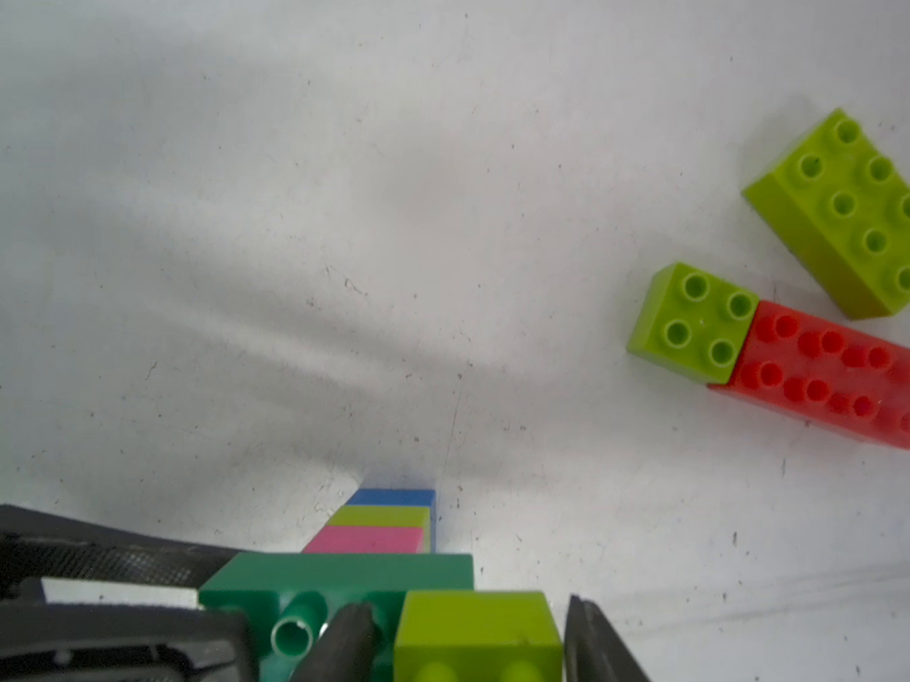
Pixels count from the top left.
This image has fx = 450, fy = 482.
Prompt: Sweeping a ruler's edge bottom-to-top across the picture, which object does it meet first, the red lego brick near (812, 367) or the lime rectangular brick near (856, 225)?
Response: The red lego brick

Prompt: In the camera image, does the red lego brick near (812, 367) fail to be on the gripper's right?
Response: No

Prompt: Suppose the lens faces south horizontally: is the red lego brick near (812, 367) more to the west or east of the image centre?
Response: West

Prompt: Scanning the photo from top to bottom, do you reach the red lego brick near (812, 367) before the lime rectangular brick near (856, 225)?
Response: No

